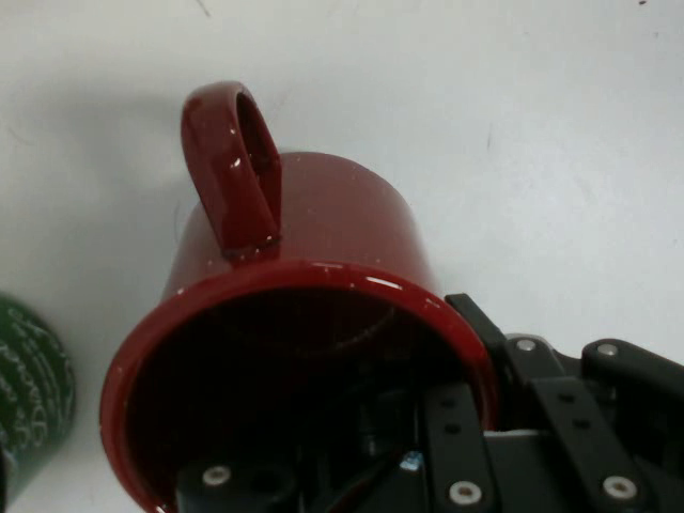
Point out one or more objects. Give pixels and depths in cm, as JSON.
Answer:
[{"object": "green mug", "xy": [27, 399], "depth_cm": 21.2}]

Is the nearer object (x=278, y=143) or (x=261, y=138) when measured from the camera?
(x=261, y=138)

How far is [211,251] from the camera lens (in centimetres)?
14.2

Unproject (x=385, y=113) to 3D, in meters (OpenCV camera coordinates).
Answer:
(0.016, -0.053, 0.243)

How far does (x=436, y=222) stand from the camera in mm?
251

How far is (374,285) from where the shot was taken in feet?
0.434

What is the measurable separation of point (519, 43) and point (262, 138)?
0.118 meters

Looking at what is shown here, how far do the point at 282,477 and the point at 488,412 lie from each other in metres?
0.057

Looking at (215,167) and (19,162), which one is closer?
(215,167)

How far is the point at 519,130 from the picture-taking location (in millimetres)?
247

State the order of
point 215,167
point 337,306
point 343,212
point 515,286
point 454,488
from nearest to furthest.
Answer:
point 454,488 → point 215,167 → point 343,212 → point 337,306 → point 515,286

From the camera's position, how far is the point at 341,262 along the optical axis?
0.432 feet

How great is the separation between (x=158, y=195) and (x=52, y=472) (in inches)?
4.68

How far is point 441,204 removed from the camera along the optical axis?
250 mm

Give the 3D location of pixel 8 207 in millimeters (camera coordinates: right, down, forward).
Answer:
(-122, -17, 239)

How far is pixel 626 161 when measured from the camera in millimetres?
252

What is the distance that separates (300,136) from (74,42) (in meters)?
0.086

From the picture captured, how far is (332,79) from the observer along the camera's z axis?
239 millimetres
